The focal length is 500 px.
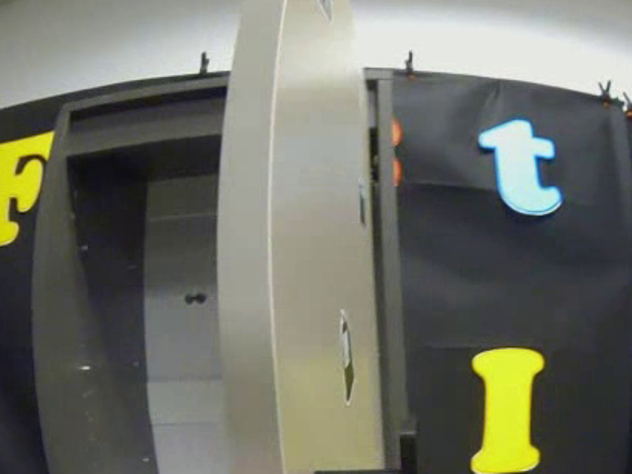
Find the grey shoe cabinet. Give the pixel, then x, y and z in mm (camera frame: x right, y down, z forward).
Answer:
(100, 379), at (-276, 181, 568)

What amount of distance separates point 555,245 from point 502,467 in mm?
523

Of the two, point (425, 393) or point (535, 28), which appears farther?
point (535, 28)

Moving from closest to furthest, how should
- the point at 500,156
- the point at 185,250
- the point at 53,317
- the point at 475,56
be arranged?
the point at 53,317 → the point at 185,250 → the point at 500,156 → the point at 475,56

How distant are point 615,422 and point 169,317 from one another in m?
0.884

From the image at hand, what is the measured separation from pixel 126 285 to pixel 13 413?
461 mm

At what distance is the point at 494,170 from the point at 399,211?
0.748 ft

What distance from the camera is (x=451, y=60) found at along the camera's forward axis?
113.5cm

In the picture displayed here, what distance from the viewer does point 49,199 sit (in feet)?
1.594

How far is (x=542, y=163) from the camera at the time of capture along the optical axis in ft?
3.231

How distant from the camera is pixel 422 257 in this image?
36.44 inches

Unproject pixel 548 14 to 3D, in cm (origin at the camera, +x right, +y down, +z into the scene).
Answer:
(58.4, -77.7, 120.6)

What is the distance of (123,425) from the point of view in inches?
23.70

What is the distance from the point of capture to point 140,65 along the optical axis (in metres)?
1.152

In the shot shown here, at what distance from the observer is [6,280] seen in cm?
90.6

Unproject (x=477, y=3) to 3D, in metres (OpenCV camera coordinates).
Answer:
(0.382, -0.772, 1.214)

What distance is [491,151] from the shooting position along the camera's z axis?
39.01 inches

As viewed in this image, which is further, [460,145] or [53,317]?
[460,145]
